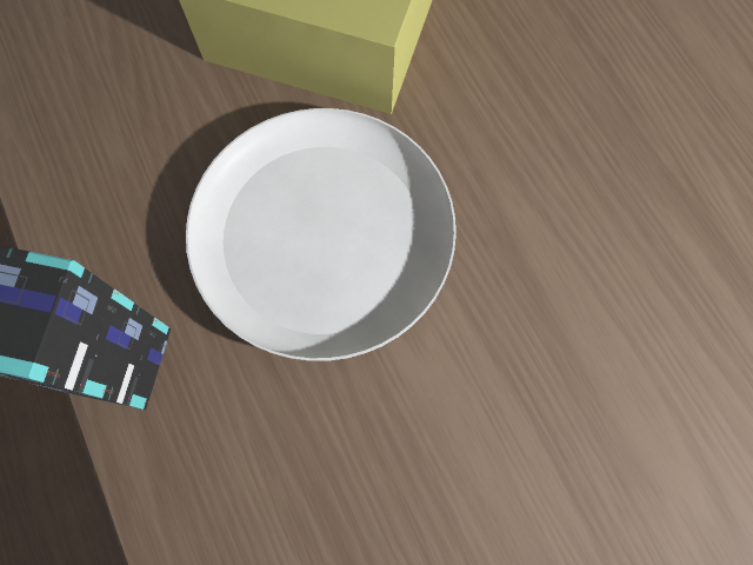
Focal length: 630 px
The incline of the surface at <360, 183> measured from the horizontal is 0 deg.
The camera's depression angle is 73 deg.
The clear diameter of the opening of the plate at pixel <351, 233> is 16 cm.
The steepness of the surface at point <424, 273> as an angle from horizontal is 23 deg.
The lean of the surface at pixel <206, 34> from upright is 0 deg.
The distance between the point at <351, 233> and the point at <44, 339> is 19 cm.
